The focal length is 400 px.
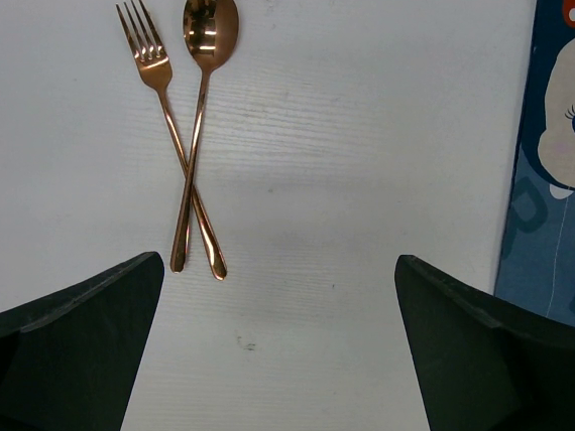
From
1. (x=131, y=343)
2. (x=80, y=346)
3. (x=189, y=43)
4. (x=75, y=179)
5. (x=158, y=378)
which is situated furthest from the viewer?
(x=158, y=378)

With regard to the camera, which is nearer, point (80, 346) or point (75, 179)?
point (80, 346)

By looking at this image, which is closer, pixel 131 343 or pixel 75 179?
pixel 131 343

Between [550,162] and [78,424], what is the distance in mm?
353

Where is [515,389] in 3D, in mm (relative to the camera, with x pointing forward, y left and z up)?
(69, -41, -31)

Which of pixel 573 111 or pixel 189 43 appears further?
pixel 573 111

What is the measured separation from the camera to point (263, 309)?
1.052 ft

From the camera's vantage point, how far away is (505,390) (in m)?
0.072

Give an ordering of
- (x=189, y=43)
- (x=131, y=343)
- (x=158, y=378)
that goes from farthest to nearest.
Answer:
1. (x=158, y=378)
2. (x=189, y=43)
3. (x=131, y=343)

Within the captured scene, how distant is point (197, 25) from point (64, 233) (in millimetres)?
186

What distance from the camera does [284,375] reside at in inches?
12.93

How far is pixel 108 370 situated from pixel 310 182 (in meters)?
0.223

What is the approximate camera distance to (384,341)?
12.91 inches

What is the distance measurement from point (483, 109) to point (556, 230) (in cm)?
11.8

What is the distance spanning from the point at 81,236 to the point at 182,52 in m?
0.160

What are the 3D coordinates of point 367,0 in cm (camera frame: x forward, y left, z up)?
(29.3, -6.0, 16.2)

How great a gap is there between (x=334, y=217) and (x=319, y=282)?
0.055 meters

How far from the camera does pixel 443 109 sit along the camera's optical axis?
30.5cm

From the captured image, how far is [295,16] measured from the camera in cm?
29.3

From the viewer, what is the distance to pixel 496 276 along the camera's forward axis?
32.4 cm

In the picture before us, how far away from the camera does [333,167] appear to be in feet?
1.011

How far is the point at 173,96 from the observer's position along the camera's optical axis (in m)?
0.297

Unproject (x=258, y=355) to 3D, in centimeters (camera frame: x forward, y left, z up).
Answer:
(32.6, 2.4, -11.6)
